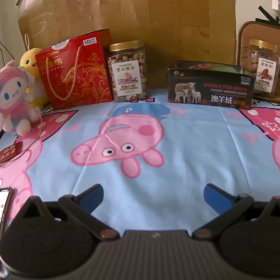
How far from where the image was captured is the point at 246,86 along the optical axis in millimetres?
274

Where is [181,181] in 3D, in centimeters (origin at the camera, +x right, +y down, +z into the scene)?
(5.1, 5.2, 19.0)

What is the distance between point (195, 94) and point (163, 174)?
0.214 meters

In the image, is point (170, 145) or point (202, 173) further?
point (170, 145)

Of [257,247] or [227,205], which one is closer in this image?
[257,247]

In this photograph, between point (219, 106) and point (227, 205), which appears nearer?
point (227, 205)

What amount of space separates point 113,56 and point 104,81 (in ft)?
0.229

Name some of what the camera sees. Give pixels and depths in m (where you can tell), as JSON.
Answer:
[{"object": "small red packet", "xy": [10, 152]}, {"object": "open black box", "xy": [211, 85], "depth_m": 0.305}, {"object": "pink plush toy", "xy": [7, 97]}, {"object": "cartoon-pig sheet", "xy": [173, 155], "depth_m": 0.227}, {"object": "red gift bag", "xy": [76, 71], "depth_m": 0.363}, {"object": "yellow plush", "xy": [30, 62], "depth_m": 0.351}]

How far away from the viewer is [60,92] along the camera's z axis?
15.78 inches

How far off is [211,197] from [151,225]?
0.240 feet

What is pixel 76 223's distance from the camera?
0.067 meters

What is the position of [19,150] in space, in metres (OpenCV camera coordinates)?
(-0.290, 0.020, 0.303)

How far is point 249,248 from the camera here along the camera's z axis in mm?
39

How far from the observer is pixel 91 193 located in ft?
0.367

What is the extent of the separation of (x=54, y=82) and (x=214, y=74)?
0.404 m

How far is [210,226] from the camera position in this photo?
0.058m

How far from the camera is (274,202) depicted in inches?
2.45

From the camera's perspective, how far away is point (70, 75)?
0.372 metres
